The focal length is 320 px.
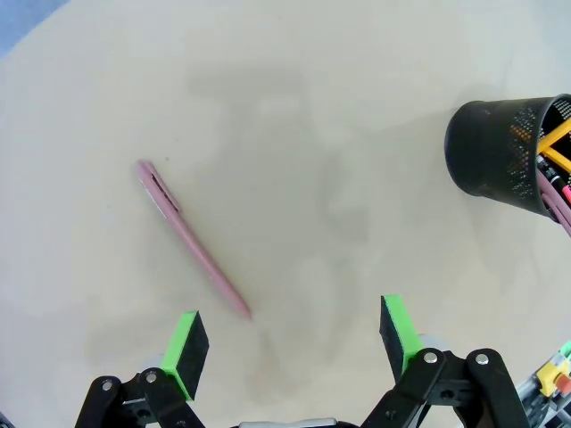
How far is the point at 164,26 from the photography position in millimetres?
189

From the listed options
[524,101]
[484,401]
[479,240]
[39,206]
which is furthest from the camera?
[479,240]

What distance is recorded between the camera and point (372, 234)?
0.25 meters

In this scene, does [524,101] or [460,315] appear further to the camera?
[460,315]

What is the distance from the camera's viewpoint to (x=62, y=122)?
0.19m

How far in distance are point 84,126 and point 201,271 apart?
14.2 cm

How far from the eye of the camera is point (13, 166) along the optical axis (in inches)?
7.64

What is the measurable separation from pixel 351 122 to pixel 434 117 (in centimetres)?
7.0

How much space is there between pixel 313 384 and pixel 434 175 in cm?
21.4

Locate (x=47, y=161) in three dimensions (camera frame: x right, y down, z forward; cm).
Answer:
(-18.8, -4.5, 19.9)

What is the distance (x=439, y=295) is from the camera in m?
0.27

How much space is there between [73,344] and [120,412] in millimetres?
210

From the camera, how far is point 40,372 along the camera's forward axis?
240 mm

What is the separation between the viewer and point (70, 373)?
0.801ft

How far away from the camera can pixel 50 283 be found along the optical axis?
0.22 m

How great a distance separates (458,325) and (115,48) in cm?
38.4

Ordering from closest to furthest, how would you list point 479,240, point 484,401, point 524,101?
point 484,401, point 524,101, point 479,240

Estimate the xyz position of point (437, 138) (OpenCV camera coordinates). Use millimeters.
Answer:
(117, -64, 233)

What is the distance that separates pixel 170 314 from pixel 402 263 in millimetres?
193

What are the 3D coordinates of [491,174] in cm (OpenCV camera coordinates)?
(13.8, -3.1, 19.1)

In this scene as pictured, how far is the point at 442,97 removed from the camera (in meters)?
0.23

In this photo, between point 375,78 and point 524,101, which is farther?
point 375,78

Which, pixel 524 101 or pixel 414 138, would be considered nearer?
pixel 524 101
